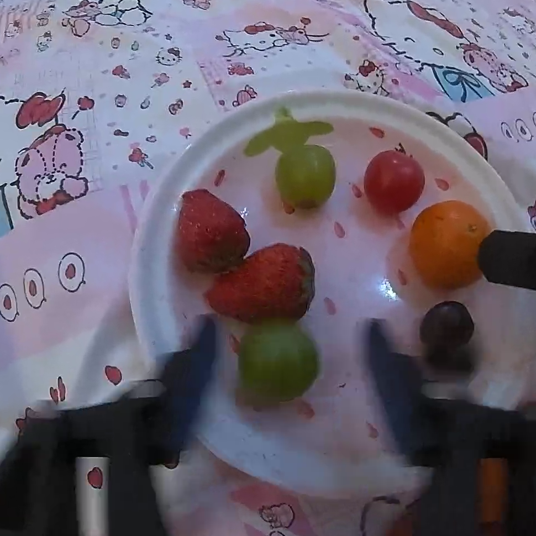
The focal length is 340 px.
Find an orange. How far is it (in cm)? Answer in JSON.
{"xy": [449, 231], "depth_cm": 14.4}
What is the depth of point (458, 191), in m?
0.180
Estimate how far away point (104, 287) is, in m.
0.131
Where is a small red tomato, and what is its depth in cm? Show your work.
Pixel: (394, 177)
Endpoints: (378, 211), (407, 154)
Size in pixels = sqrt((407 - 378)^2 + (211 - 154)^2) = 64 px
Real size ≈ 3.3 cm
Depth = focal length * real size / size in pixels = 340 * 3.3 / 64 = 17.5 cm
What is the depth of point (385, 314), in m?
0.157
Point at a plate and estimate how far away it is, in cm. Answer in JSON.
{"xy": [326, 443], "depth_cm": 12.1}
